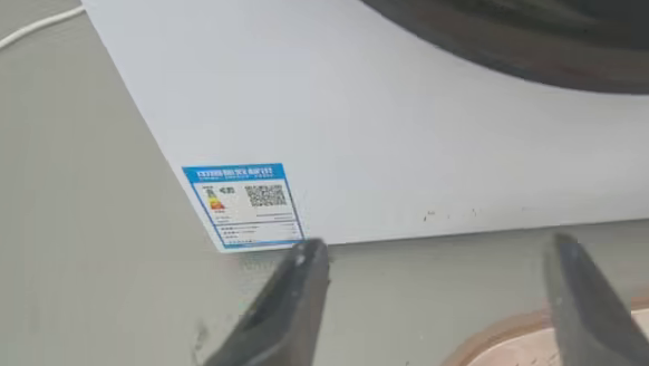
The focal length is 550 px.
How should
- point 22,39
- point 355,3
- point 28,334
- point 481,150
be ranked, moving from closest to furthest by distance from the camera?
point 355,3 < point 481,150 < point 28,334 < point 22,39

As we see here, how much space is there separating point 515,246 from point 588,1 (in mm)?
290

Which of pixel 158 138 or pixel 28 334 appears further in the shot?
pixel 28 334

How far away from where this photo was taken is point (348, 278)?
51.3 cm

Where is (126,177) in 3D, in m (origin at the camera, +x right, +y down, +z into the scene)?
(-0.204, -0.004, 0.638)

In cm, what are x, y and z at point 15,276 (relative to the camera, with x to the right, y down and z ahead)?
(-28.6, 8.9, 57.9)

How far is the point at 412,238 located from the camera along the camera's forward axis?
1.729ft

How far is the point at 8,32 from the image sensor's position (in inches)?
33.32

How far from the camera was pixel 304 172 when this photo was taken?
0.423 m

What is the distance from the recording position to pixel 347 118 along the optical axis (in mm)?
377

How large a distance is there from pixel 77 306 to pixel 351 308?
249mm

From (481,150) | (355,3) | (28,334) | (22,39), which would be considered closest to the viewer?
(355,3)

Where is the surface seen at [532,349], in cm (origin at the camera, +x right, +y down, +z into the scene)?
(12.5, 10.2, 31.1)

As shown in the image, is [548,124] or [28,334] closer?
[548,124]

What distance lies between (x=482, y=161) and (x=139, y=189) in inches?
14.83

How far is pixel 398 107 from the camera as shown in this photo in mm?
366

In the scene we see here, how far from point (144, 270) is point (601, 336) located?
21.04 inches

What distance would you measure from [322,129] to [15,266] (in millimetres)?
373

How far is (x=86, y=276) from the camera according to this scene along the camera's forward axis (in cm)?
56.5

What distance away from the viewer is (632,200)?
1.455 feet

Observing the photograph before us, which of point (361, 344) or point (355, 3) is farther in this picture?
point (361, 344)

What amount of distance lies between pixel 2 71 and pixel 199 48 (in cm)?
56.7

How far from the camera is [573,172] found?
414 mm
